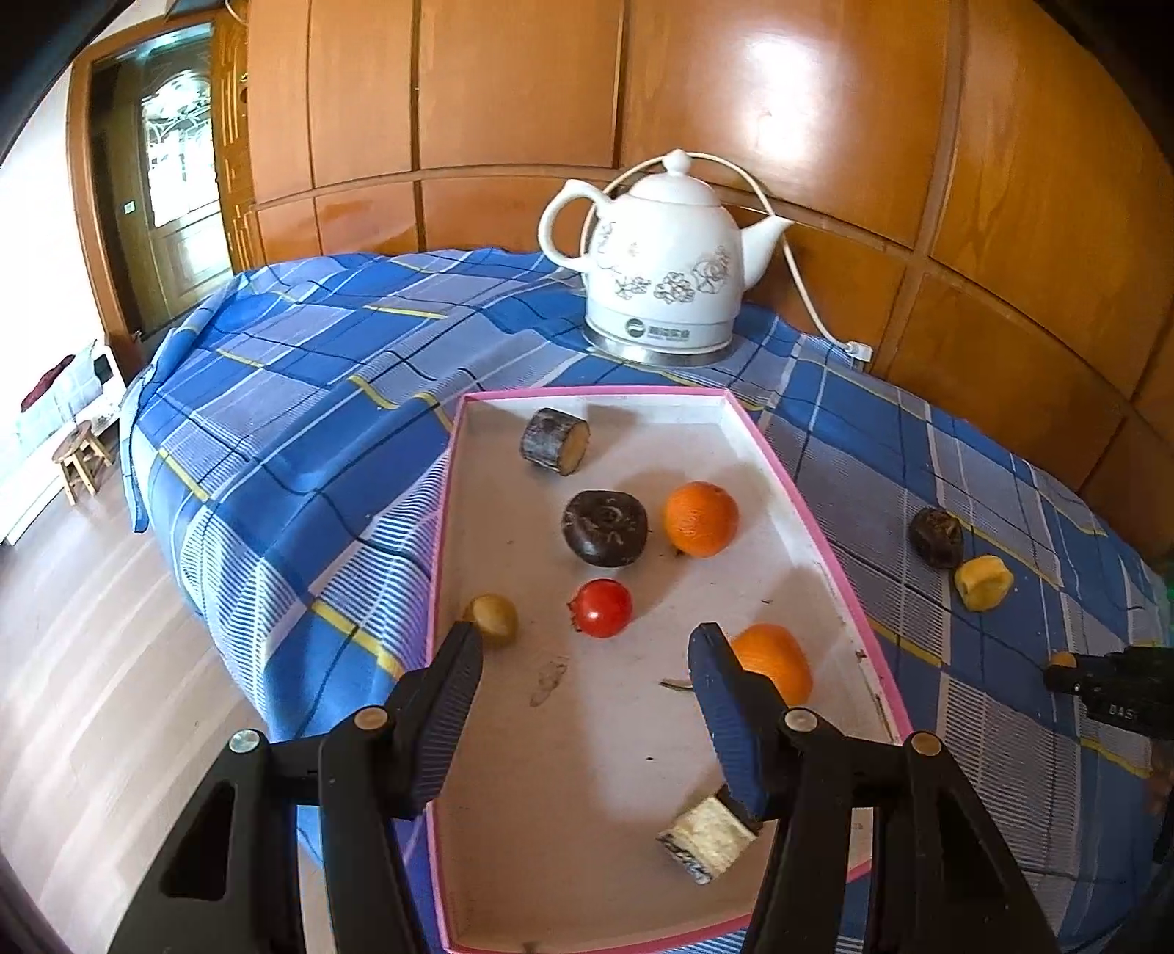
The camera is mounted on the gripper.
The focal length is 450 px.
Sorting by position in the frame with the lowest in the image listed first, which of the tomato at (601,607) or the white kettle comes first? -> The tomato.
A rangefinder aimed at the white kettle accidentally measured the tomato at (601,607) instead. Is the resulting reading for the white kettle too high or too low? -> Too low.
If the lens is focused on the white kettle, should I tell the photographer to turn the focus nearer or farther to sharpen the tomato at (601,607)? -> Nearer.
